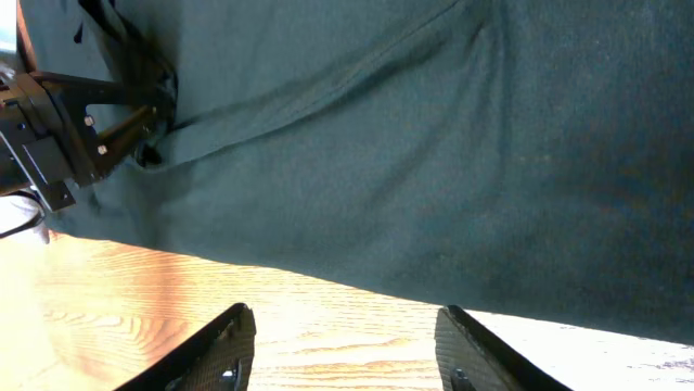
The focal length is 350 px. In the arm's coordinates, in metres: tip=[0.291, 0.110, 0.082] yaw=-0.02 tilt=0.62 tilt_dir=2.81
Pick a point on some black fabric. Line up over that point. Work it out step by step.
Black fabric: pixel (427, 151)
Where the gripper would land: (452, 227)
Error right in the image ~ -0.015 m
Error up in the image ~ 0.036 m
Image right, in the arm's axes = (cos(yaw), sin(yaw)) = (cos(-0.02), sin(-0.02)) = (1.000, -0.020)
Image up, in the arm's axes = (-sin(yaw), cos(yaw)) = (0.020, 1.000)
Move = error right * image right + error up * image up = -0.015 * (1.000, -0.020) + 0.036 * (0.020, 1.000) = (-0.014, 0.036) m
Goal = tip + move = (0.291, 0.110) + (-0.014, 0.036) = (0.277, 0.146) m
Distance to move = sqrt((-0.014)**2 + 0.036**2) = 0.039 m
Lined up to begin with (within 0.02 m)? 0.039 >= 0.02, so no
